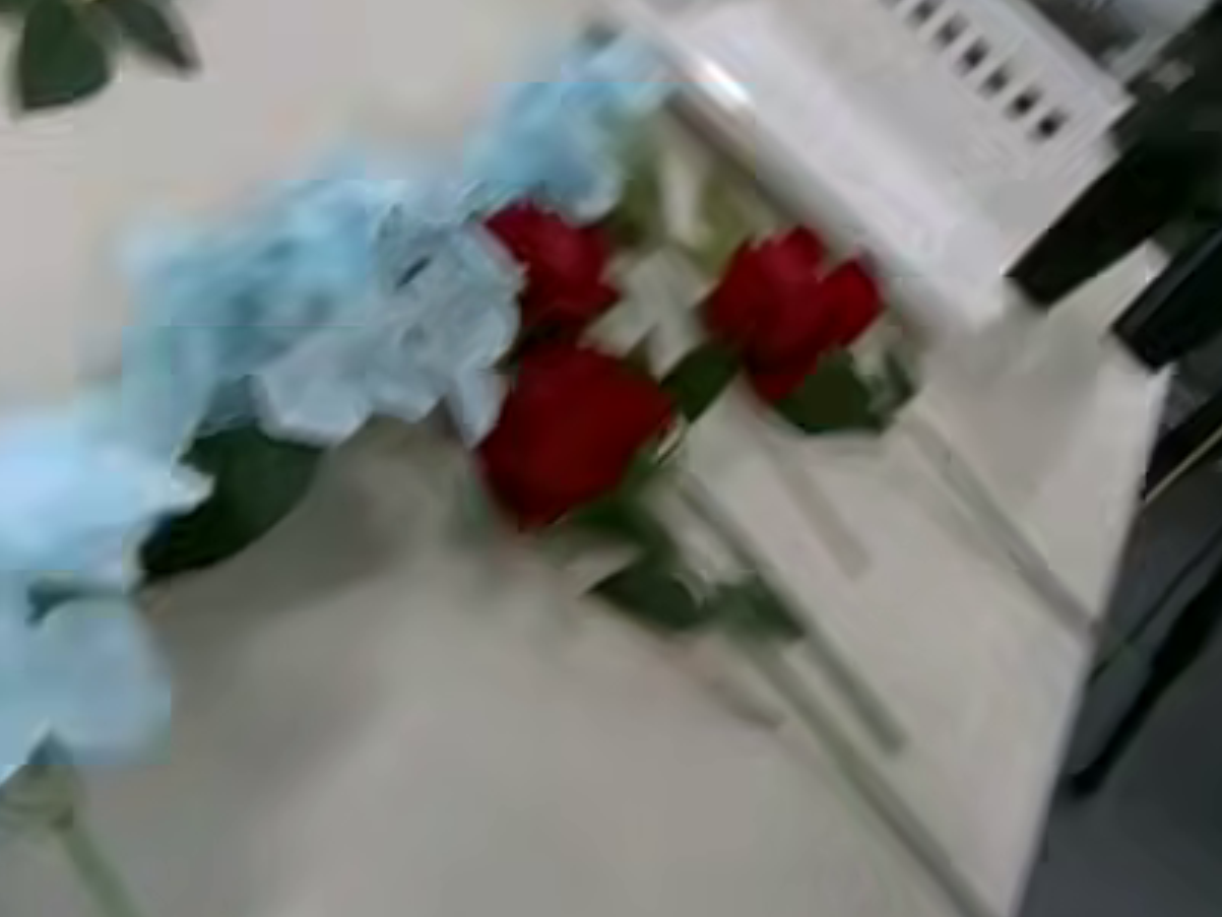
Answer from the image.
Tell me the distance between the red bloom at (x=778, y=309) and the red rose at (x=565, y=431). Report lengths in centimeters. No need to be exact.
20 cm.
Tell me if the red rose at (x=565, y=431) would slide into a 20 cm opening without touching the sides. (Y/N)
Y.
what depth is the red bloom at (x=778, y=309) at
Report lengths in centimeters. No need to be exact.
61 cm.
